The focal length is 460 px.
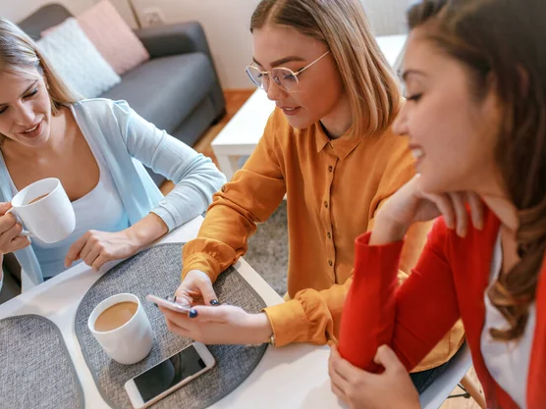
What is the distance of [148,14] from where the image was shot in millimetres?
3730

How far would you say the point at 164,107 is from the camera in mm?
2710

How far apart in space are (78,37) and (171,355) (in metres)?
2.66

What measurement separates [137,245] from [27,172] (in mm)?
443

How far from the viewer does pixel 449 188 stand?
0.57m

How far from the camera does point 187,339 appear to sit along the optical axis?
32.1 inches

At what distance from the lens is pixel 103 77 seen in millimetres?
2912

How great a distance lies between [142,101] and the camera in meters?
2.69

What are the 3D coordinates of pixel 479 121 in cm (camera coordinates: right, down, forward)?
(22, -9, 49)

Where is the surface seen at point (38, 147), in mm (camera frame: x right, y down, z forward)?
(-631, -154, 1241)

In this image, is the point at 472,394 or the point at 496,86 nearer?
the point at 496,86

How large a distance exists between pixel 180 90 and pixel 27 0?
1365 mm

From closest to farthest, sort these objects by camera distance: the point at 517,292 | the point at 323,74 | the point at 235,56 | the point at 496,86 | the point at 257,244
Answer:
the point at 496,86
the point at 517,292
the point at 323,74
the point at 257,244
the point at 235,56

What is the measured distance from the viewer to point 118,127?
50.4 inches

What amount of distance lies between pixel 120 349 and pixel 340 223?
1.76 feet

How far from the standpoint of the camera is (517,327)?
24.0 inches

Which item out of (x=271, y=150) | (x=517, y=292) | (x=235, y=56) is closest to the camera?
(x=517, y=292)

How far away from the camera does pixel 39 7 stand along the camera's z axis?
10.5ft

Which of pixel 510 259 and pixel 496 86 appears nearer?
pixel 496 86

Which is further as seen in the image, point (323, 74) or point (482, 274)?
point (323, 74)

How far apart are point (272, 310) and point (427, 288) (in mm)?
261

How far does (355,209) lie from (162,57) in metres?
2.65

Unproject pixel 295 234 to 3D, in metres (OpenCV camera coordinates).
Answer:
(0.06, 0.08, 1.18)
